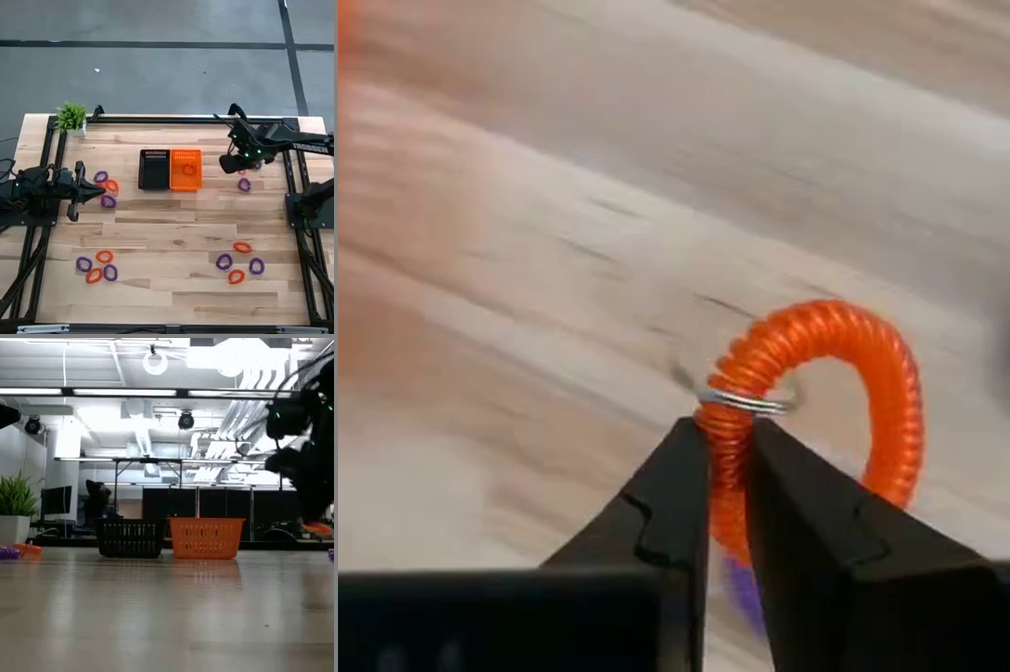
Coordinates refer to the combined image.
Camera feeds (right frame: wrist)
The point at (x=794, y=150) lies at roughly 14.8 centimeters from the camera.
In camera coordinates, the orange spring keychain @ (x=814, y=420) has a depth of 16.2 centimeters.
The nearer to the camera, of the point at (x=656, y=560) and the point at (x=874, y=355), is the point at (x=656, y=560).
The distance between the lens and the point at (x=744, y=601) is 17.7 centimeters.
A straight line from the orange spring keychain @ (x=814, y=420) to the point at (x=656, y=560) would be 11.1 centimeters long.
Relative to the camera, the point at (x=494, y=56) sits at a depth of 15.7 centimeters.
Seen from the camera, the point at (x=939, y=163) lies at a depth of 14.3 centimeters.
